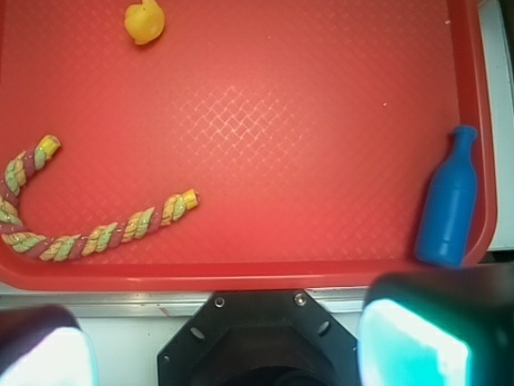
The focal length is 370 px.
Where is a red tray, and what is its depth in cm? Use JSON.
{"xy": [338, 260], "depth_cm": 28.6}
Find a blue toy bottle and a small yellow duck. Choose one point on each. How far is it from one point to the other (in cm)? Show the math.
Blue toy bottle: at (449, 198), depth ≈ 27.0 cm
Small yellow duck: at (145, 22), depth ≈ 27.5 cm
Gap across the image ≈ 26.6 cm
Depth gap = 27.5 - 27.0 = 0.5 cm
Distance = sqrt(gap across the image^2 + depth gap^2) = sqrt(26.6^2 + 0.5^2) = 26.6 cm
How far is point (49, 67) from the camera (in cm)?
29.0
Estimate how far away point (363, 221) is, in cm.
28.9
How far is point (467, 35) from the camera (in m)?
0.286
